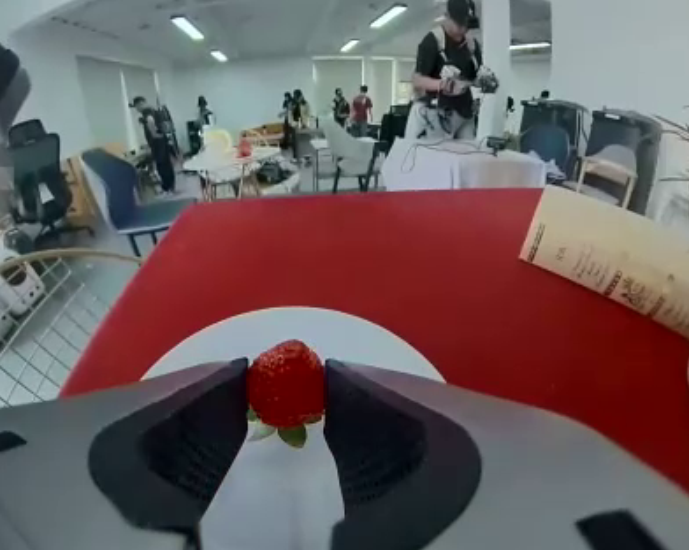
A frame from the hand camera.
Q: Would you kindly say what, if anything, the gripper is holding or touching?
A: The gripper is holding a red strawberry between its dark fingers.
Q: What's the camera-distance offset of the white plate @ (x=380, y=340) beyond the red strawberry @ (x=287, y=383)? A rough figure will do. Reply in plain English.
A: 5 centimeters behind.
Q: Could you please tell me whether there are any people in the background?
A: Yes, there are several.
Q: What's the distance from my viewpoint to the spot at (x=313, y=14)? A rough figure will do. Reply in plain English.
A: Approximately 296 centimeters.
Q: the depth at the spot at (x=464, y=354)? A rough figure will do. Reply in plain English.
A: The camera is 16 centimeters from the spot at (x=464, y=354).
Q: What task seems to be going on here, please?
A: Picking up or placing a strawberry at a plate
